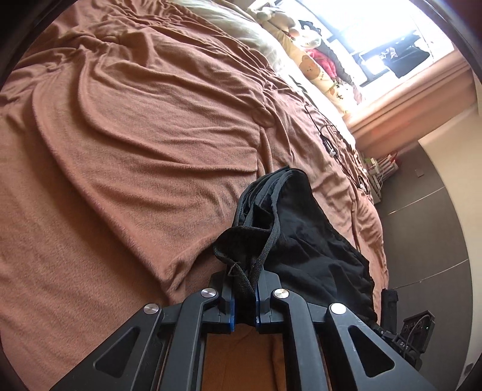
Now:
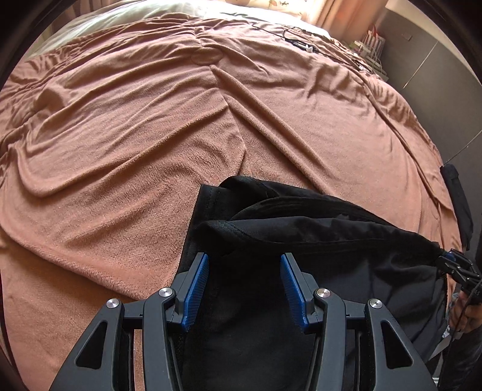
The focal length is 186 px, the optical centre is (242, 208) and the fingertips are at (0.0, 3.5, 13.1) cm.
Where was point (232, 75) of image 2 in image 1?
[270, 146]
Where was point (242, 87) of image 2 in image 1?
[270, 161]
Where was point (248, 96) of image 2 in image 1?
[271, 171]
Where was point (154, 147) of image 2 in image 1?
[202, 168]
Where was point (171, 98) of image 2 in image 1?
[224, 135]
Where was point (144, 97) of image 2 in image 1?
[207, 119]
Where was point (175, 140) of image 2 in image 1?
[215, 173]
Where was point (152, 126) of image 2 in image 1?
[204, 149]
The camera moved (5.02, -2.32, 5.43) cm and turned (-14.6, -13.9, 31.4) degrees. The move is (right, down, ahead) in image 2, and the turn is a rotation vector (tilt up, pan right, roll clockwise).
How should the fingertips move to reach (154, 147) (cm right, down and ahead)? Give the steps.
Same point in image 1: (202, 168)
Lens distortion: too large to triangulate
Depth by eye ~ 15.1 cm
Right of the camera ~ -8.1 cm
Down from the camera ~ -5.7 cm
From the fingertips = (right, down, depth) - fingertips = (-8.1, -5.7, 15.1) - (0.0, 3.5, 13.1) = (-8.1, -9.2, 2.0) cm
Between the fingers? no
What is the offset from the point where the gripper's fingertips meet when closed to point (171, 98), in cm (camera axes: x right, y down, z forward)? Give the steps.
Same point in image 1: (224, 135)
Lens distortion: too large to triangulate
Depth by eye ~ 19.5 cm
Right of the camera ~ -9.2 cm
Down from the camera ~ -14.2 cm
From the fingertips = (right, down, depth) - fingertips = (-9.2, -14.2, 19.5) - (0.0, 3.5, 13.1) = (-9.2, -17.7, 6.4) cm
Between the fingers? no
